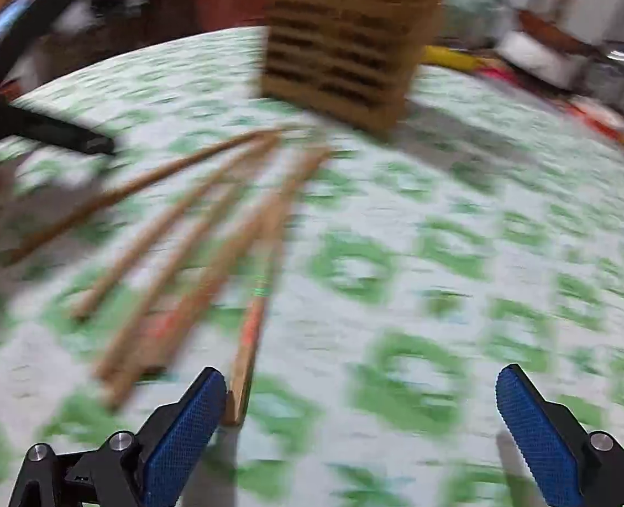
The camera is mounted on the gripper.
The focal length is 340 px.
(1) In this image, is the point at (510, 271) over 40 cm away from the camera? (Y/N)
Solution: N
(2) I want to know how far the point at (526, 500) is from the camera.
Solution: 9.0 cm
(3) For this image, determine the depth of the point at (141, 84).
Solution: 32.3 cm
